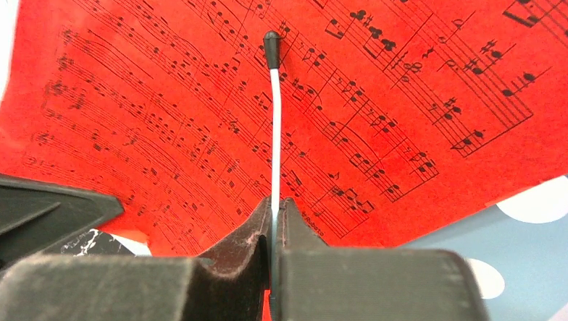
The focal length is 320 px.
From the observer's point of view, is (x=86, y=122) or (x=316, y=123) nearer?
(x=316, y=123)

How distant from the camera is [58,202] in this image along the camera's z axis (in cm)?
20.3

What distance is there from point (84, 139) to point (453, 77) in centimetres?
21.2

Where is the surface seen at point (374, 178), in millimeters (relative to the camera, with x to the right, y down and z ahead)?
(36, 7, 123)

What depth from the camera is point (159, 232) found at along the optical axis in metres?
0.228

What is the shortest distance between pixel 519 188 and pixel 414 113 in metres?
0.040

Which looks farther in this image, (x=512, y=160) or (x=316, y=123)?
(x=316, y=123)

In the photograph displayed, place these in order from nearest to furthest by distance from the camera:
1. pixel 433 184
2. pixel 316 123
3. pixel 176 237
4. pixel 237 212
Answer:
pixel 433 184 < pixel 316 123 < pixel 237 212 < pixel 176 237

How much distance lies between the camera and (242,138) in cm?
16.4

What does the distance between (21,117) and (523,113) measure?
25.8 centimetres

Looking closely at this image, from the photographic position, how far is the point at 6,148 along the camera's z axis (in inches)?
8.09

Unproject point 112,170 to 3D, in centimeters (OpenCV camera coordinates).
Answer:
(-11.5, 0.7, 21.4)

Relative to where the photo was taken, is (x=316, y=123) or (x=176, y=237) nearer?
(x=316, y=123)

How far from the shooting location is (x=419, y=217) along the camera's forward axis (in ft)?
0.394

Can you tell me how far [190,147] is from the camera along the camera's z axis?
18.6cm

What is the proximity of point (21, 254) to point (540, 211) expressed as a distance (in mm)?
266

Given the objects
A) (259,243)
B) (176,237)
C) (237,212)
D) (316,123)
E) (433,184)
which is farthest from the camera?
(176,237)

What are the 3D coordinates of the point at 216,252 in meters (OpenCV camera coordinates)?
(-0.017, 0.024, 0.080)

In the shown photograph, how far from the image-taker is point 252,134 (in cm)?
16.0

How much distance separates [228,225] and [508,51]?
166 mm

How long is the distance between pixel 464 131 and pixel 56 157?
0.237m

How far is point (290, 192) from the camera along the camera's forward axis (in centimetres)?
15.1

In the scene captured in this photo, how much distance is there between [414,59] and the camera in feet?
0.315
